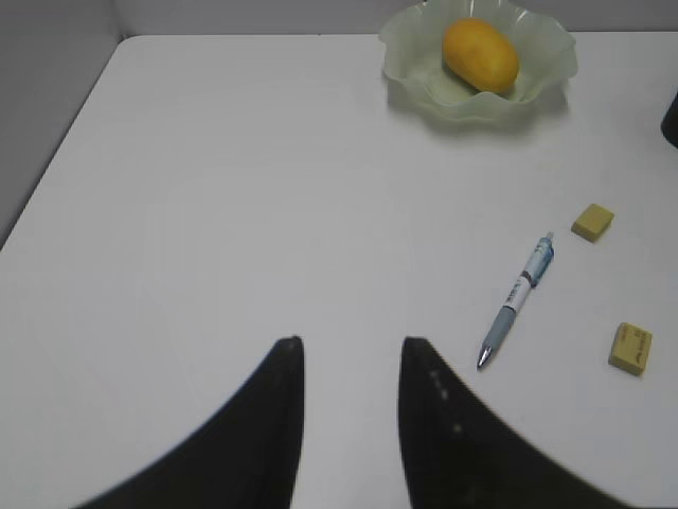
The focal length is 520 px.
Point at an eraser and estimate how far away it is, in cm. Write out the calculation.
Pixel: (631, 344)
Endpoints: (624, 369), (638, 326)
Size in pixels = √((638 - 624)² + (369 - 326)²) = 45 px
True size ≈ 3.4 cm
Depth = focal length · true size / size in pixels = 520 · 3.4 / 45 = 39.3 cm
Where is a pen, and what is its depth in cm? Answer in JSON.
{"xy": [542, 255], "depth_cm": 43.2}
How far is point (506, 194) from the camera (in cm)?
49.2
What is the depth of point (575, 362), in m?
0.380
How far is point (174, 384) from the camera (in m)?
0.374
